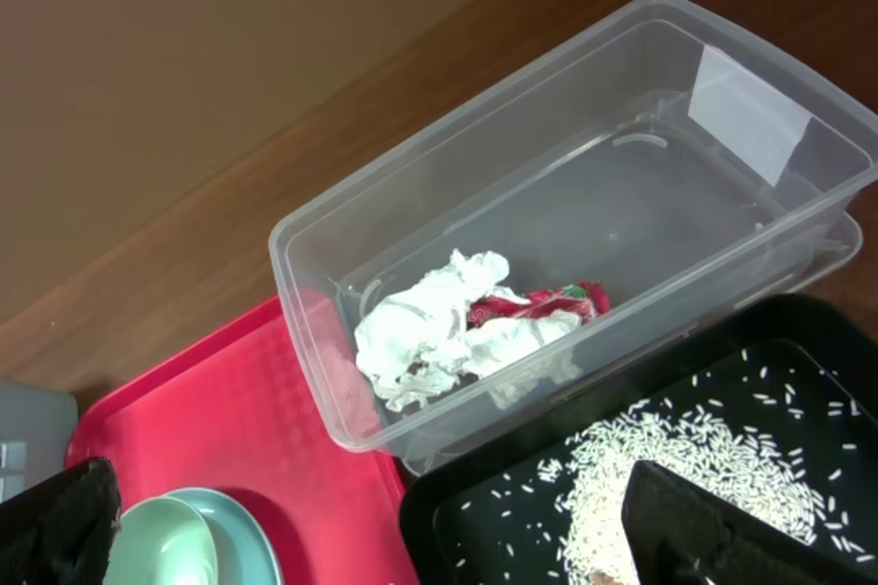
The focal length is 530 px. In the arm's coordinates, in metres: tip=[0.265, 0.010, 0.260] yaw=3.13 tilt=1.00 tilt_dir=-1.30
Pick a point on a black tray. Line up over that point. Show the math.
Black tray: pixel (795, 335)
Going straight down, the gripper lands at: (548, 558)
Offset right in the picture ≈ 0.159 m
Offset up in the picture ≈ 0.115 m
Picture right, in the arm's axes = (cos(yaw), sin(yaw)) = (cos(3.13), sin(3.13)) = (-1.000, 0.012)
Picture up, in the arm's axes = (-sin(yaw), cos(yaw)) = (-0.012, -1.000)
Move = offset right * picture right + offset up * picture up = 0.159 * (-1.000, 0.012) + 0.115 * (-0.012, -1.000) = (-0.160, -0.113) m
New position = tip + move = (0.265, 0.010) + (-0.160, -0.113) = (0.105, -0.103) m
Distance to move = sqrt((-0.160)^2 + (-0.113)^2) = 0.196 m
Already lined up (within 0.02 m)? 0.196 >= 0.02, so no
